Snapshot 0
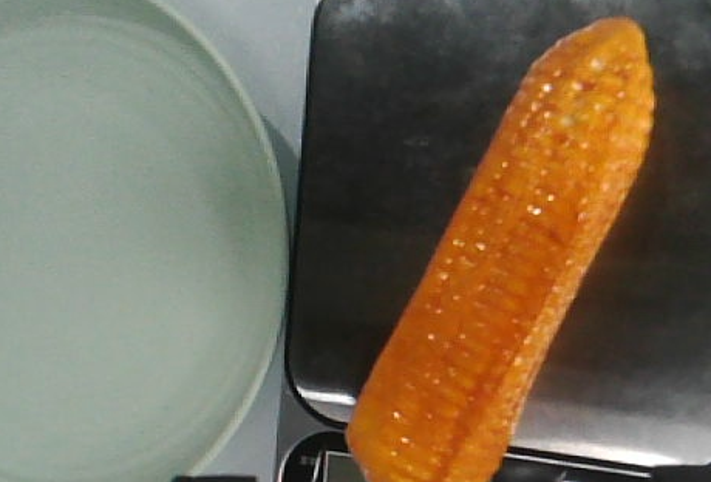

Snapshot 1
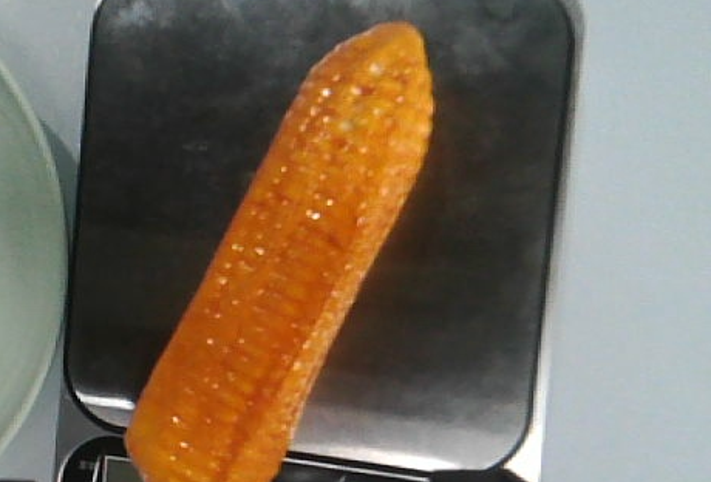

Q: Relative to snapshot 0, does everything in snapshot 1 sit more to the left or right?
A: left
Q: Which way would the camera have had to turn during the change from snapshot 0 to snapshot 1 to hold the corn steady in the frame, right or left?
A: left
